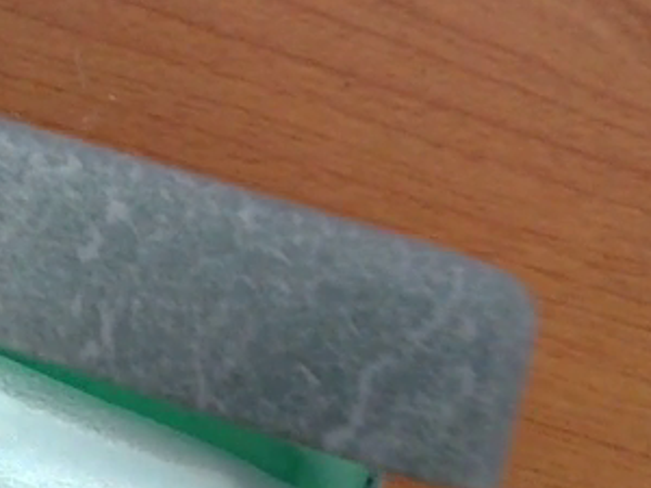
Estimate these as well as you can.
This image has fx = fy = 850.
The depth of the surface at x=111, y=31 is fifteen centimetres.
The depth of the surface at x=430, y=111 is fifteen centimetres.
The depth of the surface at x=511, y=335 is six centimetres.
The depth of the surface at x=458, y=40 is fifteen centimetres.
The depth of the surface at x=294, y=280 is six centimetres.
